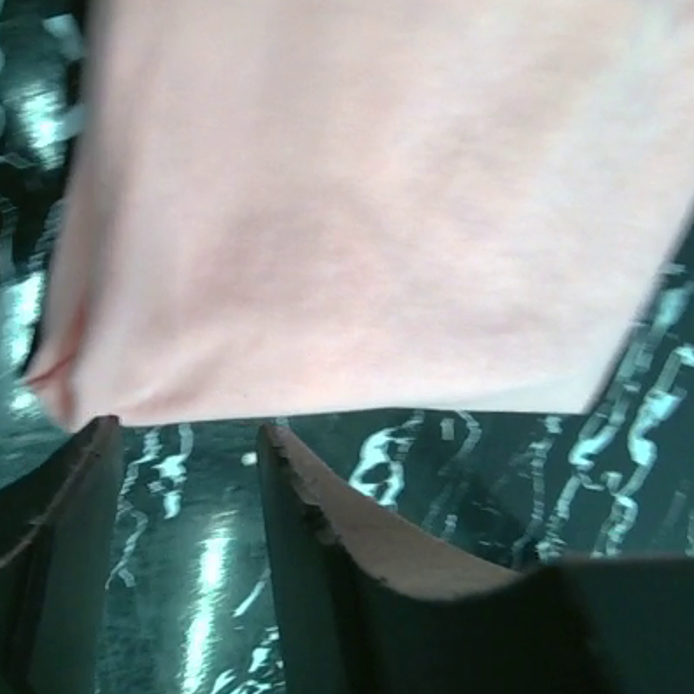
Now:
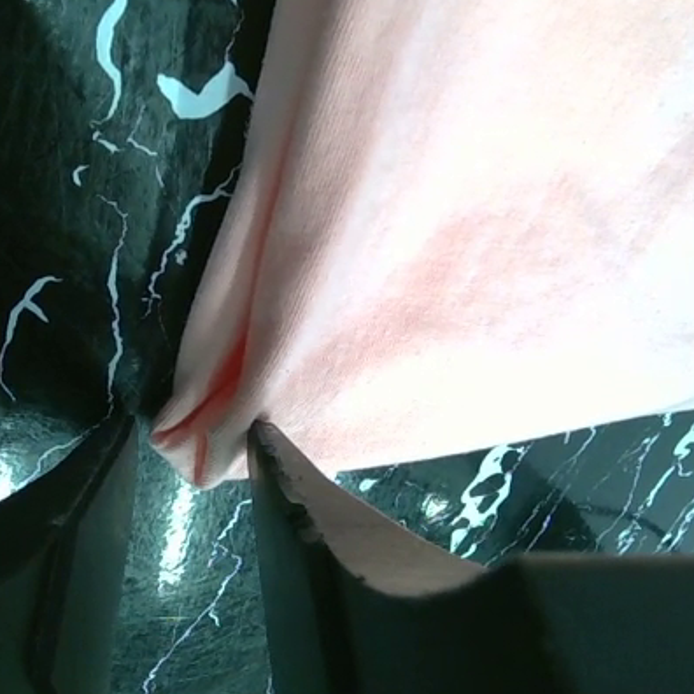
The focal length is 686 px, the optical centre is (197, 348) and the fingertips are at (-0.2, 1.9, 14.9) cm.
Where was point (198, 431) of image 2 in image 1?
[60, 379]
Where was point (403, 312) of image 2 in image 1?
[214, 286]
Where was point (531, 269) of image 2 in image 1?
[319, 256]
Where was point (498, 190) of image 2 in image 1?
[277, 194]
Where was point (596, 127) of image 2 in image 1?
[356, 148]
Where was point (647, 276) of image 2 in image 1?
[427, 268]
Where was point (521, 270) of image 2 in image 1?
[310, 257]
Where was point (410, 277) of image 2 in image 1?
[215, 259]
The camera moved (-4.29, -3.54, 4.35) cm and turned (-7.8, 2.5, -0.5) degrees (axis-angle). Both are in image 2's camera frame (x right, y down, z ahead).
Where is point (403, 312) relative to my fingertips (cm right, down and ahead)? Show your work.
Same point in image 1: (214, 286)
Lens distortion: small
Without the rotation = (214, 286) rotated by (7.8, -2.5, 0.5) degrees = (185, 190)
Disparity in x = 185 − 403 = -218 px
Pixels from centre = 185 − 197 = -12 px
Depth = (focal length × move right − pixels from centre × move ahead) ÷ disparity = (686 × (-4.29) − (-12) × 4.35) ÷ (-218) = (-2942.94 − (-52.2)) ÷ (-218) = -2890.74 ÷ (-218) = 13.3 cm
Right of the camera = (x − centre x) × depth ÷ focal length = (403 − 197) × 13.3 ÷ 686 = 4.0 cm
Down from the camera = (y − centre y) × depth ÷ focal length = (312 − 348) × 13.3 ÷ 686 = -0.7 cm
From the fingertips = (right, down, depth) − fingertips = (4.0, -0.7, 13.3) − (-0.2, 1.9, 14.9) = (4.2, -2.6, -1.6) cm
Would the fingertips close on that exact spot? no
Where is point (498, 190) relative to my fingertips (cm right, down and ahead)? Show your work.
Same point in image 1: (277, 194)
Lens distortion: small
Without the rotation = (277, 194) rotated by (7.8, -2.5, 0.5) degrees = (251, 94)
Disparity in x = 251 − 498 = -247 px
Pixels from centre = 251 − 197 = 54 px
Depth = (focal length × move right − pixels from centre × move ahead) ÷ disparity = (686 × (-4.29) − 54 × 4.35) ÷ (-247) = (-2942.94 − 234.9) ÷ (-247) = -3177.84 ÷ (-247) = 12.9 cm
Right of the camera = (x − centre x) × depth ÷ focal length = (498 − 197) × 12.9 ÷ 686 = 5.7 cm
Down from the camera = (y − centre y) × depth ÷ focal length = (190 − 348) × 12.9 ÷ 686 = -3.0 cm
From the fingertips = (right, down, depth) − fingertips = (5.7, -3.0, 12.9) − (-0.2, 1.9, 14.9) = (5.9, -4.9, -2.0) cm
Would the fingertips close on that exact spot? no
